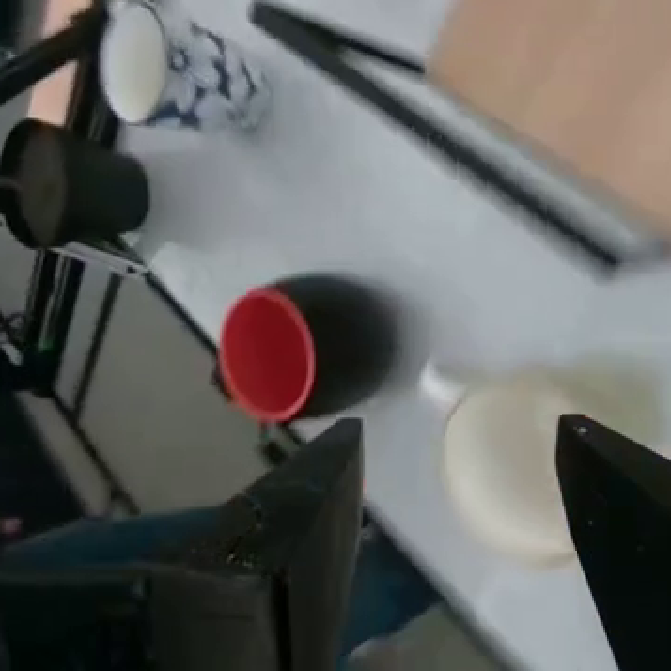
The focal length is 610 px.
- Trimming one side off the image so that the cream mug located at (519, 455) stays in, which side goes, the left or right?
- Left.
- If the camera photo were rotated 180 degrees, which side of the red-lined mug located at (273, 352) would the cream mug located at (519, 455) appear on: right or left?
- Left.
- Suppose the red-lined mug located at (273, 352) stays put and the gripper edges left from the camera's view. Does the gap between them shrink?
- Yes.
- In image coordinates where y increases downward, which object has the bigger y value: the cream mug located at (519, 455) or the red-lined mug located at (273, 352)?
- The cream mug.
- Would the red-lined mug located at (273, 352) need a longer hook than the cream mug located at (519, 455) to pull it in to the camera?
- Yes.
